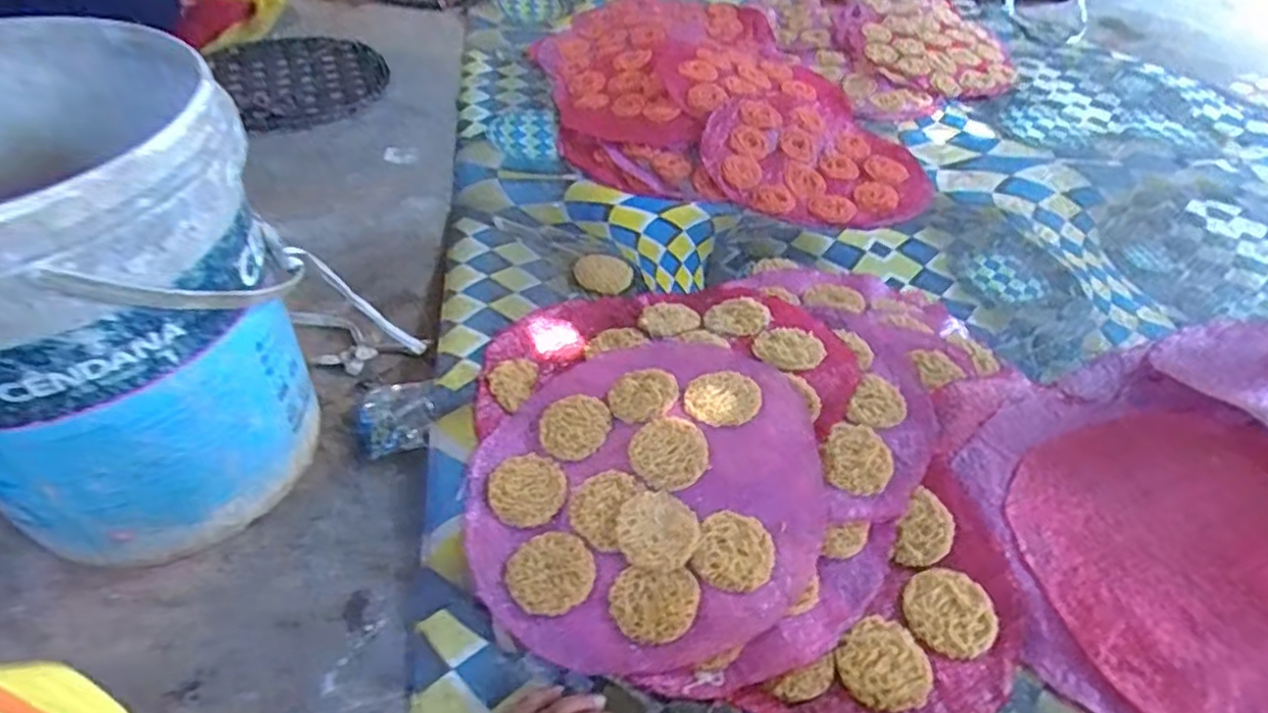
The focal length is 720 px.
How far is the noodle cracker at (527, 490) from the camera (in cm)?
69.6
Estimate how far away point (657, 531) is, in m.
0.654
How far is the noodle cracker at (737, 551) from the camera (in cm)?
64.9
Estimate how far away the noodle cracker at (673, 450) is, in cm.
70.1
